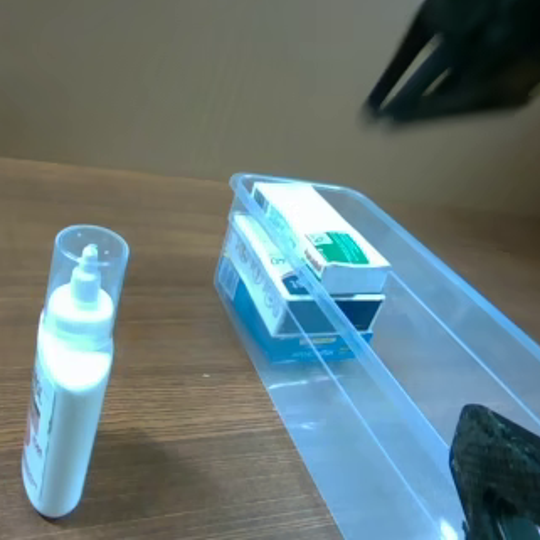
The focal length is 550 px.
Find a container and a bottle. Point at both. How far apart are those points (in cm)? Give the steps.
Container: at (369, 406), depth ≈ 27.2 cm
Bottle: at (74, 354), depth ≈ 21.5 cm
Gap across the image ≈ 14.0 cm
Depth gap = 27.2 - 21.5 = 5.7 cm
Total distance = sqrt(gap across the image^2 + depth gap^2) = sqrt(14.0^2 + 5.7^2) = 15.1 cm
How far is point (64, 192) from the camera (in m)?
0.556
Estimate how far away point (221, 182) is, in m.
0.686
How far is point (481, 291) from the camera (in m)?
0.609
